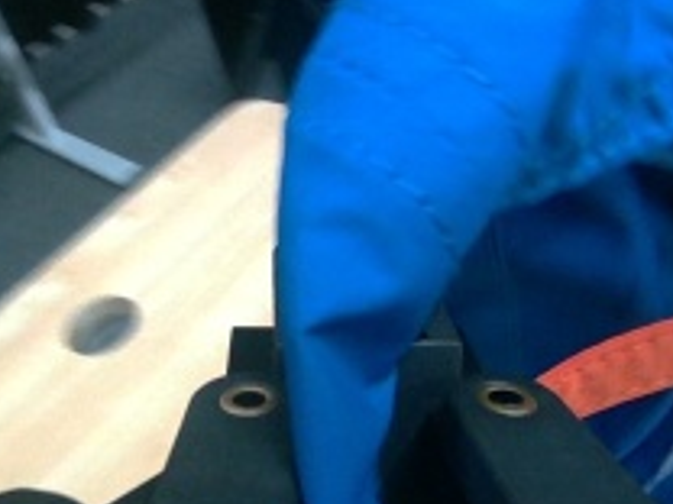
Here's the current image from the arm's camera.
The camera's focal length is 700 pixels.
- the blue fabric seen at x=490, y=72 observed depth (centimetres): 7.2
- the spot at x=318, y=240 observed depth (centimetres): 6.8
- the spot at x=448, y=189 observed depth (centimetres): 7.0
- the spot at x=260, y=21 observed depth (centimetres): 147.3
- the spot at x=118, y=189 observed depth (centimetres): 162.1
- the spot at x=270, y=185 observed depth (centimetres): 52.3
